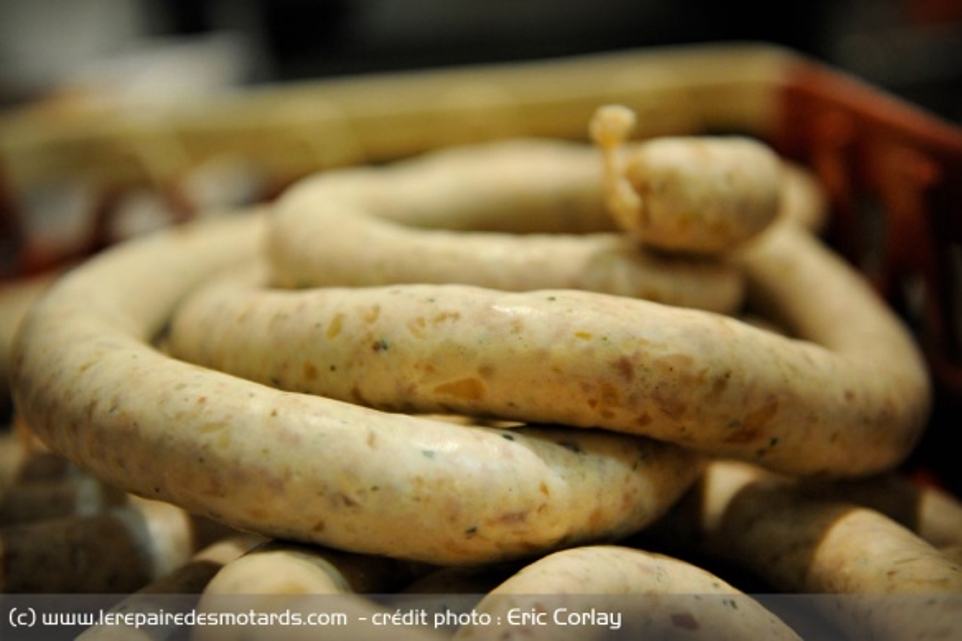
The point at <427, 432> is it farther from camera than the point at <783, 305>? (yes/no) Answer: no
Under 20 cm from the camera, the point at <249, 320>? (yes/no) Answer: no
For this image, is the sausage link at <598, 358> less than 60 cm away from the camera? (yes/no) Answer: yes
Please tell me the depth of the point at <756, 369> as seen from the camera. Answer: approx. 33.0 cm
